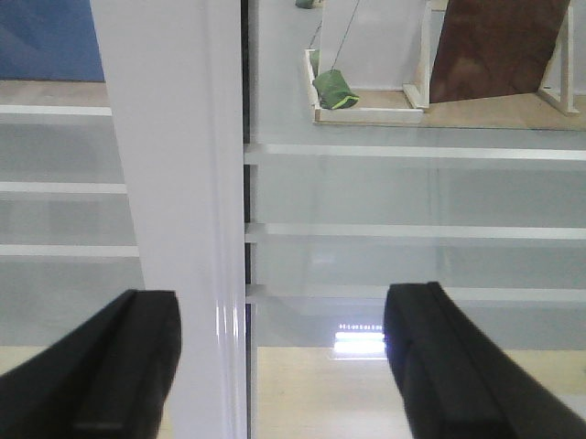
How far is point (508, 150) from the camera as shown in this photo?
1.113ft

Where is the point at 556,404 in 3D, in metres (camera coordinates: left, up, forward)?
(-0.044, -0.033, 0.073)

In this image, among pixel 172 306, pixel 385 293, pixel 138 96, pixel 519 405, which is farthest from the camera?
pixel 385 293

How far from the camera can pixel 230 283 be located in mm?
361

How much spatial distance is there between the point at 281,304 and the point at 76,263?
189 mm

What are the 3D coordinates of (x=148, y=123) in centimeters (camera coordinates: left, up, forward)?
(8.5, 5.0, 29.0)

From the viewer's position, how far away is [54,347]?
8.5 centimetres

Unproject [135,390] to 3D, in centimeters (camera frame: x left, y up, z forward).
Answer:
(2.5, -3.3, 7.9)

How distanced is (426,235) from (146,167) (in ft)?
0.727

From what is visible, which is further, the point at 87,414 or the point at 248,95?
the point at 248,95

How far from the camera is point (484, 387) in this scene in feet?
0.247

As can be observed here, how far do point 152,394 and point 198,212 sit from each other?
0.244 meters

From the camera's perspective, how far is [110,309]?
100mm

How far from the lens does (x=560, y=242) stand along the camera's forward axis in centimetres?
34.1

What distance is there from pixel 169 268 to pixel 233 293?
0.178ft

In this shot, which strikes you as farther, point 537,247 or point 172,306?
point 537,247

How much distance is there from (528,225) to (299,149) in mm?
176

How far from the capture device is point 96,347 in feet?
0.281

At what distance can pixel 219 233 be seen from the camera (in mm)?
335

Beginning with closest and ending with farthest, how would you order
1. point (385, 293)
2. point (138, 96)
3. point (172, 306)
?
point (172, 306), point (138, 96), point (385, 293)

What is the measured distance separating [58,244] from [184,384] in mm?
172

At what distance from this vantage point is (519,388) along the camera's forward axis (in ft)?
0.246
